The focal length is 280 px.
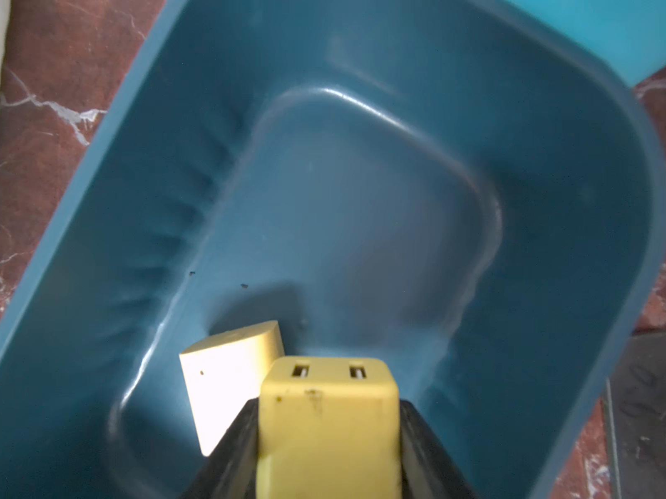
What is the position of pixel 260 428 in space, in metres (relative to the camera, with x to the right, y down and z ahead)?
(-0.020, 0.046, 0.077)

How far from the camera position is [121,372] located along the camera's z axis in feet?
0.442

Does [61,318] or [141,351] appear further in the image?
[141,351]

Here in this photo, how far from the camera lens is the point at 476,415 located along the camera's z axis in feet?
0.388

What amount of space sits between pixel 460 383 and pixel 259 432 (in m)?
0.101

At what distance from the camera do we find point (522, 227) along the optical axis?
137mm

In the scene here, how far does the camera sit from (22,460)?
0.332ft

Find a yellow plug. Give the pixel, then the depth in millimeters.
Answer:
[325, 440], 75 millimeters

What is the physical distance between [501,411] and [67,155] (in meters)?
0.234

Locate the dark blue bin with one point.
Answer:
(583, 172)

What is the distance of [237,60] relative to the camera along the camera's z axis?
10.6cm

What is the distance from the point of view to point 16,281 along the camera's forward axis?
146 mm

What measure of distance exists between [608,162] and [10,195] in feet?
0.884

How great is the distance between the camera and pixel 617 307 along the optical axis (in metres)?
0.086

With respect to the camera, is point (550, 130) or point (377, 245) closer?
point (550, 130)

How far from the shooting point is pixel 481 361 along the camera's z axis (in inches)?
5.14

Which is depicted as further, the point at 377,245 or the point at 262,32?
the point at 377,245

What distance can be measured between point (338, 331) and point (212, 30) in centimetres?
12.7

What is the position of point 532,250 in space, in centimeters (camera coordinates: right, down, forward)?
(9.0, 0.1, 12.9)
